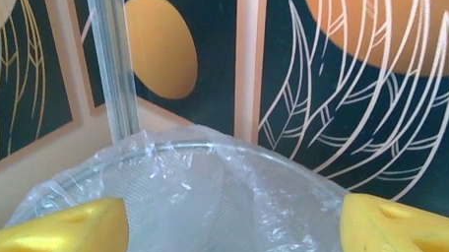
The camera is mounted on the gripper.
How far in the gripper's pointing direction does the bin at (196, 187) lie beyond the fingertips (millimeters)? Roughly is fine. approximately 194 mm
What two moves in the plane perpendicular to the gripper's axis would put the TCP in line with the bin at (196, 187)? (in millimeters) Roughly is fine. left by 28 mm, then down by 171 mm
